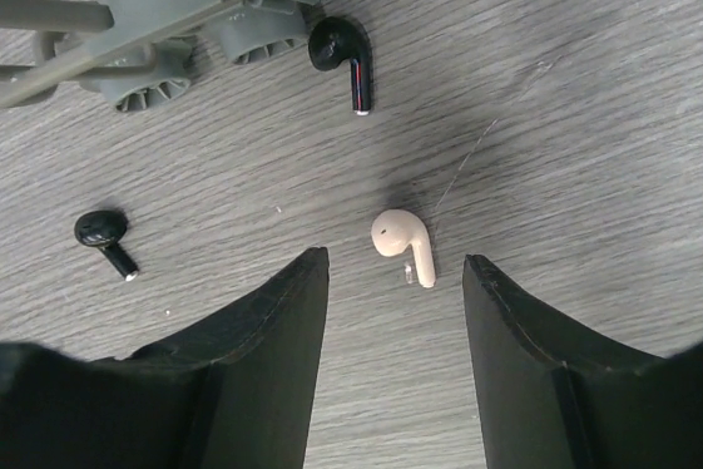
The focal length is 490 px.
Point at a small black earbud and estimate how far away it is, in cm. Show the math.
Location: (338, 40)
Endpoints: (317, 25), (372, 86)
Span in the image = √((372 − 317)² + (86 − 25)²) = 82 px
True span ≈ 2.5 cm
Depth = focal length × true span / span in the image = 490 × 2.5 / 82 = 14.9 cm
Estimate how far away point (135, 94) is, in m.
0.16
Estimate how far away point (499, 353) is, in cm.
9.8
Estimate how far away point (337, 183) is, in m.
0.18
